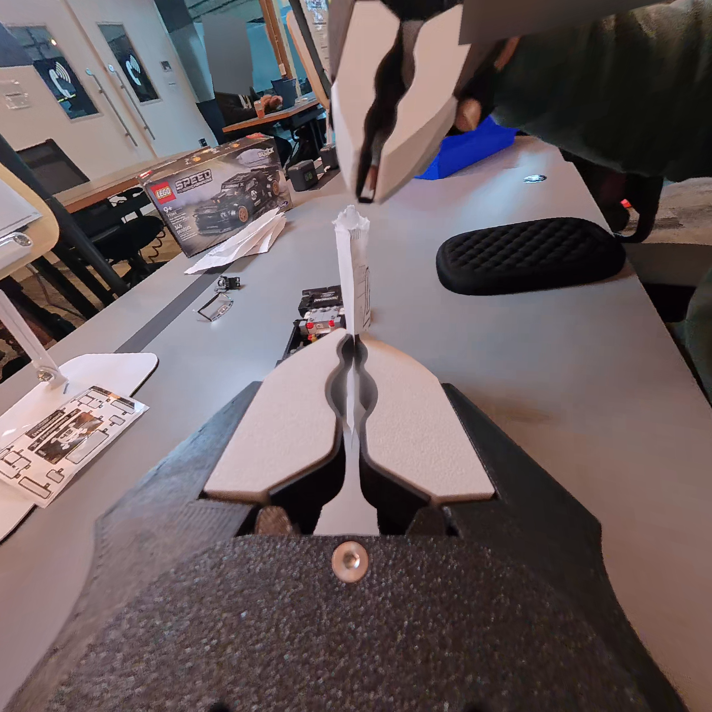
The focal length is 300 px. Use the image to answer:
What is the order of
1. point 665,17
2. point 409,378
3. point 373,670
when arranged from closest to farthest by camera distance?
point 373,670 < point 409,378 < point 665,17

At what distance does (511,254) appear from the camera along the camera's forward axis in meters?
0.335

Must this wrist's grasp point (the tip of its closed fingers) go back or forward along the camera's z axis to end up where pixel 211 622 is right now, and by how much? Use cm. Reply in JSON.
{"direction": "back", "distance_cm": 10.1}

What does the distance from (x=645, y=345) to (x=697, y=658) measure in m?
0.196

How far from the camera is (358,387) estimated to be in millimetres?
143

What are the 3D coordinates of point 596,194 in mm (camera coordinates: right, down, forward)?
(657, -441, 817)

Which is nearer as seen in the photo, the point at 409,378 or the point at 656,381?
the point at 409,378

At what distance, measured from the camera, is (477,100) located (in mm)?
156

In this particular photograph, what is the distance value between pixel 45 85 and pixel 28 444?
5502 millimetres

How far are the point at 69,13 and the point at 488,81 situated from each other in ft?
20.522

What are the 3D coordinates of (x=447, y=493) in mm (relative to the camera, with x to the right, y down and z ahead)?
(19, 29, 64)

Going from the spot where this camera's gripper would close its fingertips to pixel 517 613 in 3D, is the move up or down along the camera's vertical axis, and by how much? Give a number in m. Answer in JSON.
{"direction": "down", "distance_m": 0.047}

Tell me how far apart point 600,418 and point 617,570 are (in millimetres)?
92

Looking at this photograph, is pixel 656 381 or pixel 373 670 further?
pixel 656 381

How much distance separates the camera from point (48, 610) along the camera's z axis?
0.194 metres

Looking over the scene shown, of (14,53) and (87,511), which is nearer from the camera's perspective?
(87,511)

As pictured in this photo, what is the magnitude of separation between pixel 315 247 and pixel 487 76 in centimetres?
39.3

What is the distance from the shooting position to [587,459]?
7.43 inches

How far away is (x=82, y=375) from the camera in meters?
0.378

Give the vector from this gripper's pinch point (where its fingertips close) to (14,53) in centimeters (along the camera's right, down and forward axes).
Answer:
(-45.8, -39.7, 25.8)

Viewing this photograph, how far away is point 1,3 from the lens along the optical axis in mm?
3064

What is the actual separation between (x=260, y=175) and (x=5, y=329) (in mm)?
2565

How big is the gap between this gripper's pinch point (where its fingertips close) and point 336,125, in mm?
113

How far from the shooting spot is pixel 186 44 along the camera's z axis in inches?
185.25

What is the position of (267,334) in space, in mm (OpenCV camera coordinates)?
(-107, -26, 364)

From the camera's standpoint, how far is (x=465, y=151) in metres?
0.628

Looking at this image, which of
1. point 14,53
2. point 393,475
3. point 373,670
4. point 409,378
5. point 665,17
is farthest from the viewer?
point 14,53
